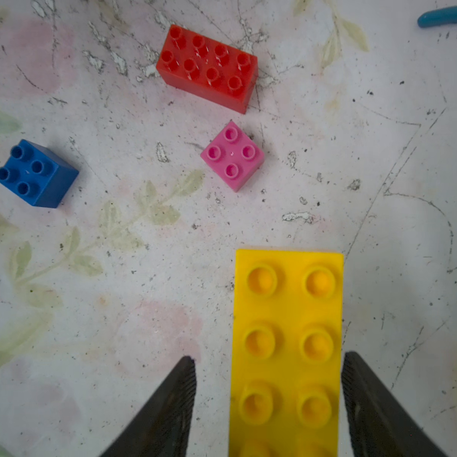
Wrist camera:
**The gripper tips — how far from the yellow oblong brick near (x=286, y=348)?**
The fingertips are 2.8 cm from the yellow oblong brick near (x=286, y=348).

